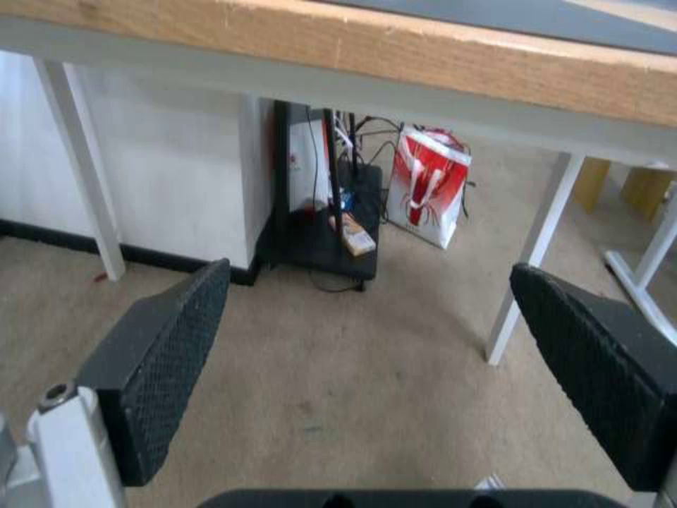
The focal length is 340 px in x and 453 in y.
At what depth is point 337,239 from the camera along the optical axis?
3.874 ft

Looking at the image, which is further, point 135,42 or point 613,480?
point 613,480

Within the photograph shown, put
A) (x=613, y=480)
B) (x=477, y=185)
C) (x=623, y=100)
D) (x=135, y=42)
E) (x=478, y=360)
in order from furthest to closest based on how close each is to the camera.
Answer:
(x=477, y=185) > (x=478, y=360) > (x=613, y=480) > (x=135, y=42) > (x=623, y=100)

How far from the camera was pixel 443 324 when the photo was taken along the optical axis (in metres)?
1.129

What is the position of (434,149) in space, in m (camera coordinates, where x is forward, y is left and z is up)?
(1.325, -0.359, 0.313)

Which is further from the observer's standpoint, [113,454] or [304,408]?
[304,408]

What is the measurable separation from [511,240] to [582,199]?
2.174 feet

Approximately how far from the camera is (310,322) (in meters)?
1.068

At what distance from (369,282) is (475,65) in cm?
106.2

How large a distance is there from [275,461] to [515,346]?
785 millimetres

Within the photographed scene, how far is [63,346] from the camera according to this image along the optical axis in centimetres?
91.9

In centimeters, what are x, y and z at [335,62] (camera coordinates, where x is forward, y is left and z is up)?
(18.1, 0.3, 7.8)

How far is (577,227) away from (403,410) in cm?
132.4

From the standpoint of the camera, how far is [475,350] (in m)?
1.067

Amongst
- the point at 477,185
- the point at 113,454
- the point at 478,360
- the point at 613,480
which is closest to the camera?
the point at 113,454

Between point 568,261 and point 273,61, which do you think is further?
point 568,261

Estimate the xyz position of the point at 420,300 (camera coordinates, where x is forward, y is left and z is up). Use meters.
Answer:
(1.197, -0.277, -0.111)

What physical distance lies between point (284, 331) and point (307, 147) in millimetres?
463

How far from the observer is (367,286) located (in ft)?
3.972

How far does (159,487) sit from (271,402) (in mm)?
274

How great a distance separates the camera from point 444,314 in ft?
3.810

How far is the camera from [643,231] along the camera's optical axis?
68.05 inches

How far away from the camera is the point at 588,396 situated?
0.291 feet
